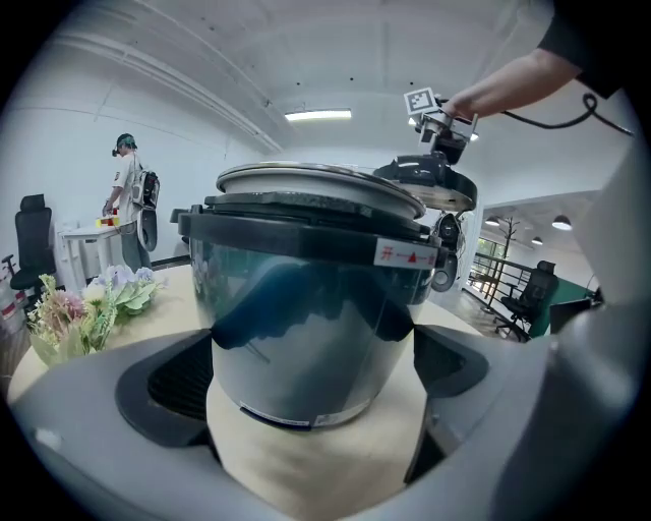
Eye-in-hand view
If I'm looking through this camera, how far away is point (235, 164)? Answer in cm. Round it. Approximately 290 cm.
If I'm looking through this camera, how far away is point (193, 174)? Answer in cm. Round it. Approximately 209 cm.
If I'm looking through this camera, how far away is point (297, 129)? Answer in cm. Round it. Approximately 342 cm.
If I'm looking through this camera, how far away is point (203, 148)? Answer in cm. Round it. Approximately 207 cm.
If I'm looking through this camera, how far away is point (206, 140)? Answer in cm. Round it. Approximately 207 cm.
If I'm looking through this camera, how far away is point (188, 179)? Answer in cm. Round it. Approximately 203 cm.
